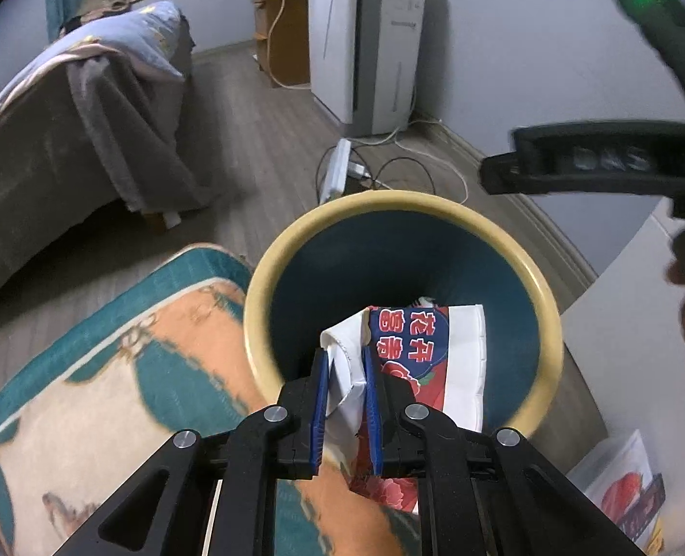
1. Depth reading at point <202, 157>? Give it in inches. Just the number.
32.2
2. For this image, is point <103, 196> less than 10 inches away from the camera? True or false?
False.
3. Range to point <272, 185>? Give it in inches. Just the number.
28.2
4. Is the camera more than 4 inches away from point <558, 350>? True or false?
True.
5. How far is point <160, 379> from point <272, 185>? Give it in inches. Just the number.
23.9
